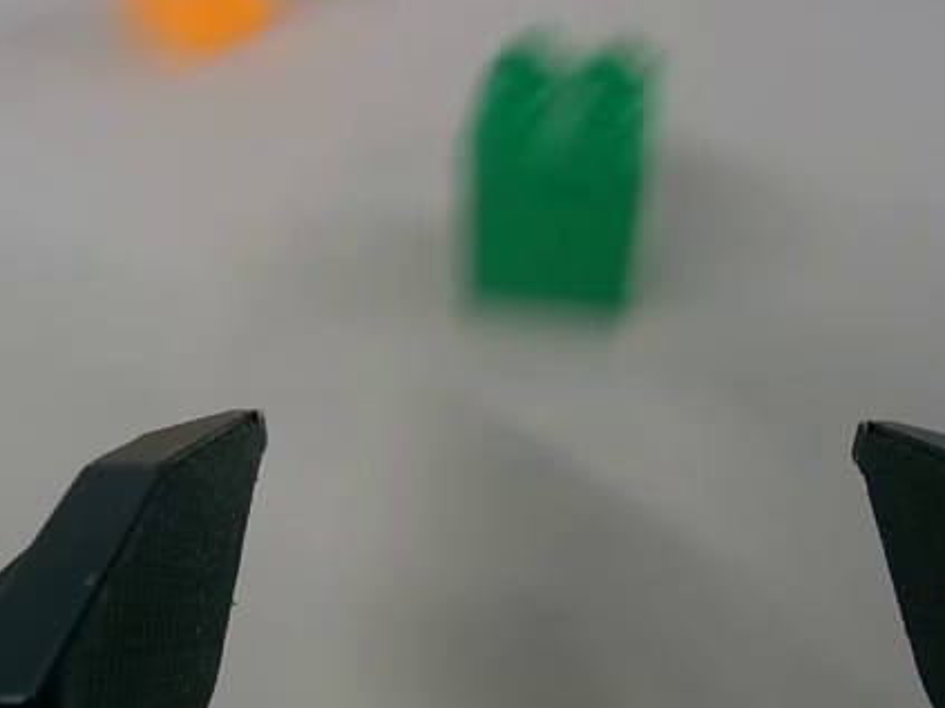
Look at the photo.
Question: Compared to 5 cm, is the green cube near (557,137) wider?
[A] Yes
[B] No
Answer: B

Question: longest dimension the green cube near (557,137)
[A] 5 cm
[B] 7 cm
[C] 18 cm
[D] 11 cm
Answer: A

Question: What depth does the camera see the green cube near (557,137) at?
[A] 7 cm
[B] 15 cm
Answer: B

